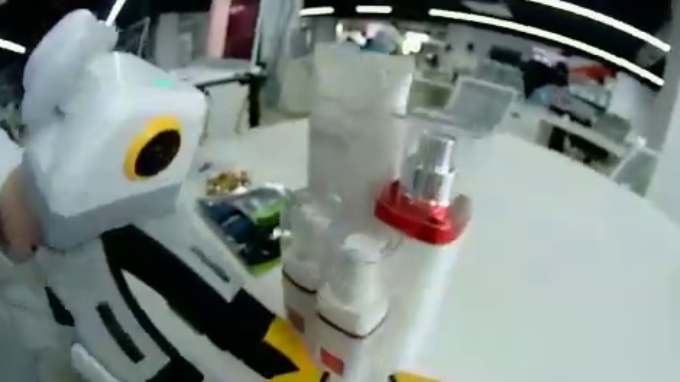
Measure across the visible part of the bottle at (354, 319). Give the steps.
Actual size: about 3.1 cm
Opposite edges: (314, 317), (382, 322)
Apparent size = sqrt((382 - 314)^2 + (322 - 317)^2) = 68 px
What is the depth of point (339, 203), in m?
0.146
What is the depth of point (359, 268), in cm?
12.1
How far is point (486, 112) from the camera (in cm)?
172.5
